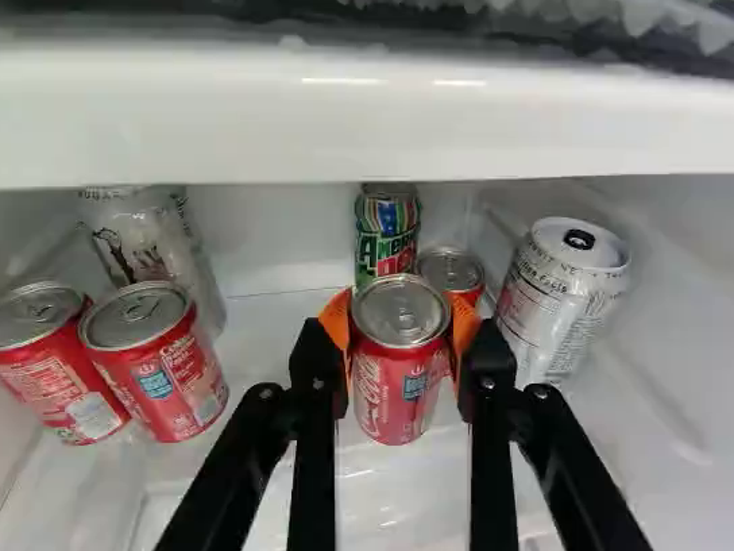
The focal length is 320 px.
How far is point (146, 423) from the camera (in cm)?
20.5
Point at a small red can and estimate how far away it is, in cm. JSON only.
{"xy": [452, 270], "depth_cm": 24.4}
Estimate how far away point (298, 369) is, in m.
0.122
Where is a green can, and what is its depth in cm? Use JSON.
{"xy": [385, 241], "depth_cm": 30.4}
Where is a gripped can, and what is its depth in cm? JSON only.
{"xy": [400, 382], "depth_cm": 14.1}
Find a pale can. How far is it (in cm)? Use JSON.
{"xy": [138, 234], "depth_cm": 20.9}
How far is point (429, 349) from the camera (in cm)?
13.5
